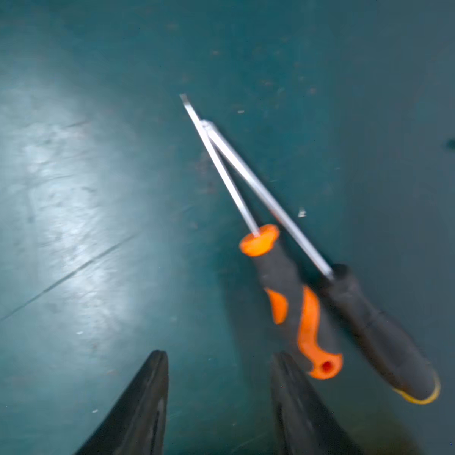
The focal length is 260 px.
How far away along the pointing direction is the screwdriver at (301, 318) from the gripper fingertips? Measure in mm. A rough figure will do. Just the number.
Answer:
37
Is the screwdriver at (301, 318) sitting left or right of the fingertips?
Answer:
right
